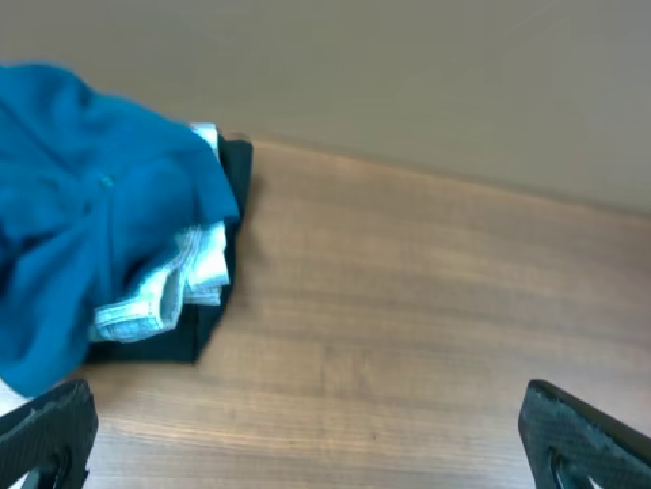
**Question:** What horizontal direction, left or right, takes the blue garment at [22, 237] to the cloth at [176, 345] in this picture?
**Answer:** Right.

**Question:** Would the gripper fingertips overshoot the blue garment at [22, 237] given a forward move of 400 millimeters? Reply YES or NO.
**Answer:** YES.

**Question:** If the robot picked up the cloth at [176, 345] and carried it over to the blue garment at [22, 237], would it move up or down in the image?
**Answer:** Up.

